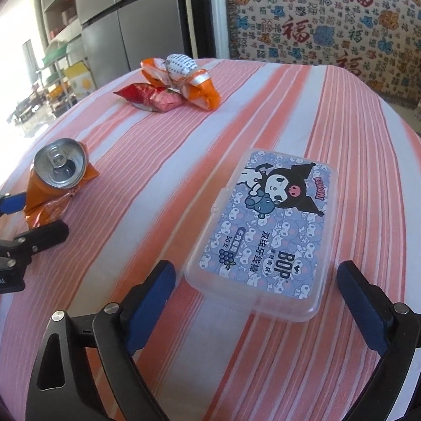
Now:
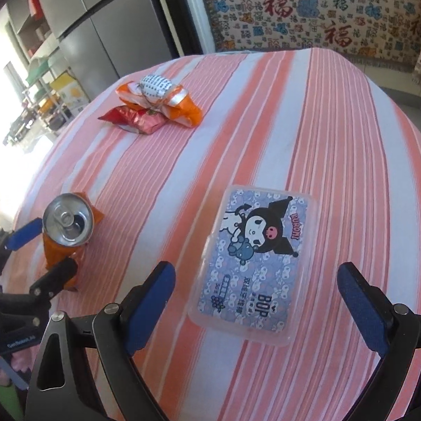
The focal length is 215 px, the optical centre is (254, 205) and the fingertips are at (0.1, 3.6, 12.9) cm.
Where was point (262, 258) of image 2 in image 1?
[284, 214]
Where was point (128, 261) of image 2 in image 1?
[118, 222]
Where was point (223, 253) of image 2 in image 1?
[239, 205]
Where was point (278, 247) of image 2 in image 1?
[301, 204]
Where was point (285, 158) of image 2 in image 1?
[300, 146]
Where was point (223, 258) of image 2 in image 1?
[239, 210]
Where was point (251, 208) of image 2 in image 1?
[272, 167]
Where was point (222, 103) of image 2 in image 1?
[239, 96]
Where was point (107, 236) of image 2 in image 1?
[100, 195]
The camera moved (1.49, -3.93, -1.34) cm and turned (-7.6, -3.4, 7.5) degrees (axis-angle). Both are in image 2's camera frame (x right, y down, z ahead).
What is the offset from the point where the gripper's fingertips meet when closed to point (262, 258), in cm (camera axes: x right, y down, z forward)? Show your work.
In image 1: (284, 214)
Lens distortion: small
Without the rotation = (284, 214) rotated by (7.6, 3.4, -7.5) degrees = (296, 181)
Parallax in y = 181 - 258 = -77 px
Pixels from centre = 181 - 205 = -24 px
Depth = (focal length × move down - pixels from centre × move ahead) / parallax = (215 × (-3.93) - (-24) × (-1.34)) / (-77) = (-844.95 - 32.16) / (-77) = -877.11 / (-77) = 11.4 cm
Right of the camera = (x - centre x) × depth / focal length = (262 - 254) × 11.4 / 215 = 0.4 cm
Down from the camera = (y - centre y) × depth / focal length = (258 - 205) × 11.4 / 215 = 2.8 cm
Offset = (right, down, depth) - fingertips = (0.4, 2.8, 11.4) - (0.1, 3.6, 12.9) = (0.3, -0.8, -1.5) cm
Would closing now pinch that exact spot? maybe
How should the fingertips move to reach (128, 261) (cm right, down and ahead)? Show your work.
In image 1: (118, 222)
Lens distortion: too large to triangulate
Depth ≈ 15.2 cm
Right of the camera ≈ -10.4 cm
Down from the camera ≈ 4.6 cm
Offset = (right, down, depth) - fingertips = (-10.4, 4.6, 15.2) - (0.1, 3.6, 12.9) = (-10.5, 1.0, 2.3) cm
Would closing now pinch that exact spot? no
